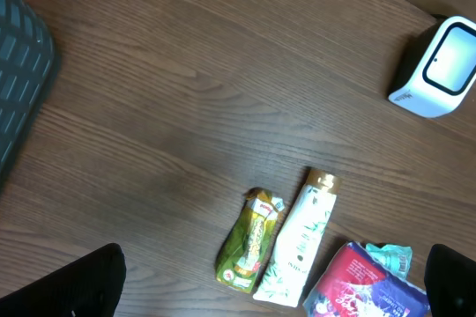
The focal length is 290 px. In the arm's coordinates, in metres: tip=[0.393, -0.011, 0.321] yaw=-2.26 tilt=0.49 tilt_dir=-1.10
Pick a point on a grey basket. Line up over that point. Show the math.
Grey basket: at (23, 60)
Spot straight below the gripper: (222, 179)
Offset right in the image ≈ -0.212 m
Offset up in the image ≈ 0.133 m
Image right, in the arm's axes = (cos(yaw), sin(yaw)) = (cos(-2.26), sin(-2.26)) = (-0.636, -0.772)
Image up, in the arm's axes = (-sin(yaw), cos(yaw)) = (0.772, -0.636)
Move = offset right · image right + offset up · image up = -0.212 · (-0.636, -0.772) + 0.133 · (0.772, -0.636) = (0.238, 0.079) m
New position = tip + move = (0.393, -0.011) + (0.238, 0.079) = (0.631, 0.068) m
Length of the move = √(0.238² + 0.079²) = 0.251 m
Already lined up (within 0.02 m)? 0.251 ≥ 0.02, so no
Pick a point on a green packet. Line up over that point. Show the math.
Green packet: at (242, 252)
Spot straight below the gripper: (222, 179)
Offset right in the image ≈ 0.027 m
Offset up in the image ≈ -0.094 m
Image right, in the arm's axes = (cos(yaw), sin(yaw)) = (cos(-2.26), sin(-2.26)) = (-0.636, -0.772)
Image up, in the arm's axes = (-sin(yaw), cos(yaw)) = (0.772, -0.636)
Move = offset right · image right + offset up · image up = 0.027 · (-0.636, -0.772) + (-0.094) · (0.772, -0.636) = (-0.090, 0.039) m
New position = tip + move = (0.393, -0.011) + (-0.090, 0.039) = (0.303, 0.028) m
Length of the move = √((-0.090)² + 0.039²) = 0.098 m
Already lined up (within 0.02 m)? 0.098 ≥ 0.02, so no
